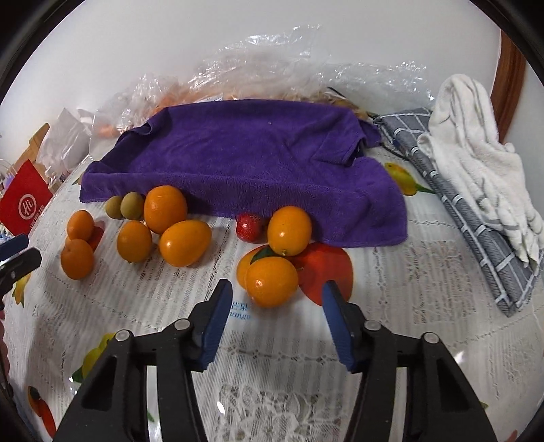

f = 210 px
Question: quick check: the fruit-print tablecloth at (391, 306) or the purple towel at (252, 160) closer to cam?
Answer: fruit-print tablecloth

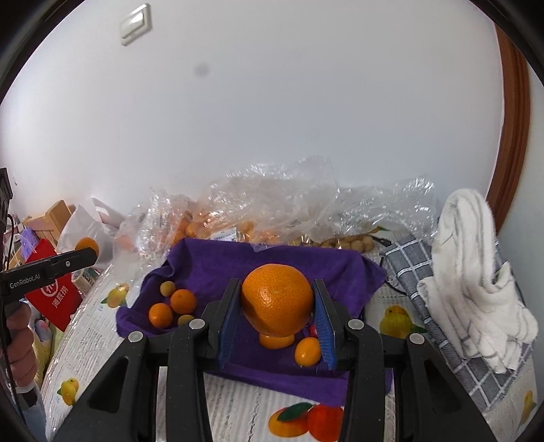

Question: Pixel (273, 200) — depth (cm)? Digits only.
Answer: 37.8

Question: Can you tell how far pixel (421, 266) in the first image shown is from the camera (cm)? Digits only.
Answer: 14.0

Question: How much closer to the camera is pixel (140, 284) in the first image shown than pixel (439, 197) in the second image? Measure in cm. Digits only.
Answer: 21.1

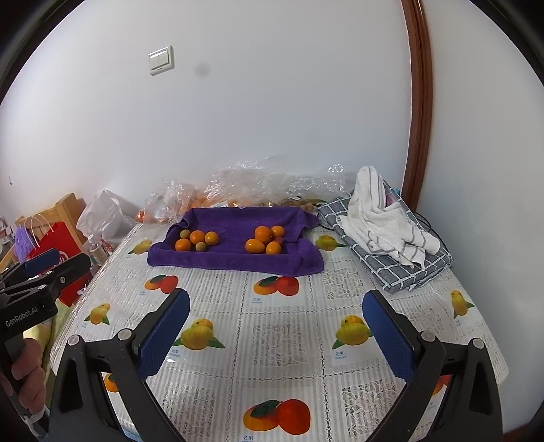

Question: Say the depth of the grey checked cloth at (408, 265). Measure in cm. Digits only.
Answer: 36.4

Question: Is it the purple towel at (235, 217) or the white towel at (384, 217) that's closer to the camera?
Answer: white towel

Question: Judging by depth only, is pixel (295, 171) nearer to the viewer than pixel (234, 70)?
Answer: no

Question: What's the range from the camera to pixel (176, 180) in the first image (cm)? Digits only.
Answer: 16.0

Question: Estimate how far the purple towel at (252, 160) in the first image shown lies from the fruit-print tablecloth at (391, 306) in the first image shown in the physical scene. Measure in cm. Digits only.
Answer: 19.7

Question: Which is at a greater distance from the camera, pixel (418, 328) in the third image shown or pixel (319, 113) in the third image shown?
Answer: pixel (319, 113) in the third image shown

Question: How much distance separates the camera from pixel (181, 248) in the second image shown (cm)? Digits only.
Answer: 36.9

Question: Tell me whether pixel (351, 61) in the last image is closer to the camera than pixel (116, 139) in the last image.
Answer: yes

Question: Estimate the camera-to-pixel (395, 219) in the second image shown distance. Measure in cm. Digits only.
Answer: 27.1

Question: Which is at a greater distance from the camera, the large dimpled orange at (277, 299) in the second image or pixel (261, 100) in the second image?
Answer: pixel (261, 100) in the second image

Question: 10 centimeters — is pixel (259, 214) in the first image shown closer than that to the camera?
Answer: no

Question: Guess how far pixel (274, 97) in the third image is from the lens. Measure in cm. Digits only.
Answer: 51.2

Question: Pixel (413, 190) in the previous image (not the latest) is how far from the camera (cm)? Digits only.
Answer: 27.8

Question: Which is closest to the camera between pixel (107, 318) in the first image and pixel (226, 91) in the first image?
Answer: pixel (107, 318) in the first image

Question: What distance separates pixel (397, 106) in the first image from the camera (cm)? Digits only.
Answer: 26.6

